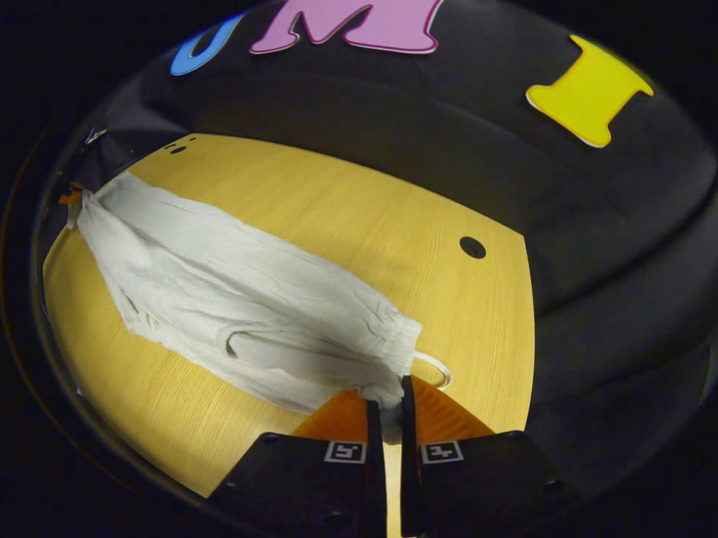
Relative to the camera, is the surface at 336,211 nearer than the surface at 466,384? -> no
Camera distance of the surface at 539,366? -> I'd estimate 0.440 meters.
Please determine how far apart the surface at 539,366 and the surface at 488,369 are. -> Roughly 0.387 meters.
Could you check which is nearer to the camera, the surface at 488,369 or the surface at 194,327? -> The surface at 194,327, I think.
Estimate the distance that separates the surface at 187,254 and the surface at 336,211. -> About 0.244 meters, straight-line.
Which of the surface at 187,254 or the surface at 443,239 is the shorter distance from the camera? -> The surface at 187,254 sits closer.
